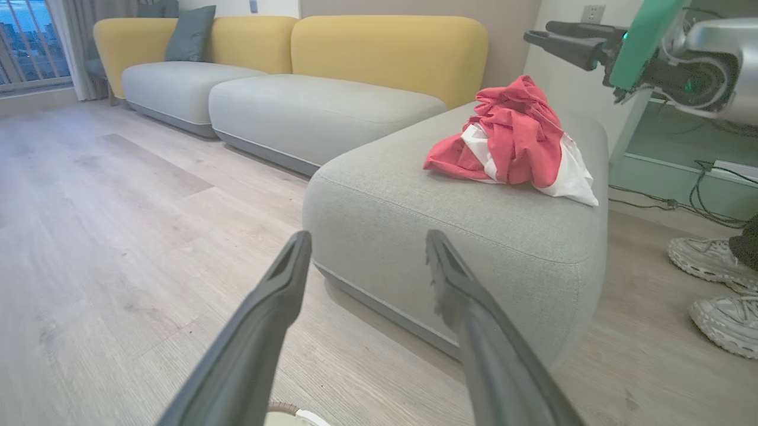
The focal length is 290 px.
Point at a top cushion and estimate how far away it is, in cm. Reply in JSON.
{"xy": [387, 177], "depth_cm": 57.2}
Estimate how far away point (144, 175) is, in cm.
131.5
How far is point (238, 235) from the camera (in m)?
0.975
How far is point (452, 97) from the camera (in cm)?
136.3
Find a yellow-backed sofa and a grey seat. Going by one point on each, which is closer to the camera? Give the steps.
Yellow-backed sofa: at (385, 54), depth: about 147.6 cm
Grey seat: at (414, 213), depth: about 50.7 cm
Compare the depths: 50.7 < 147.6
Closer: grey seat
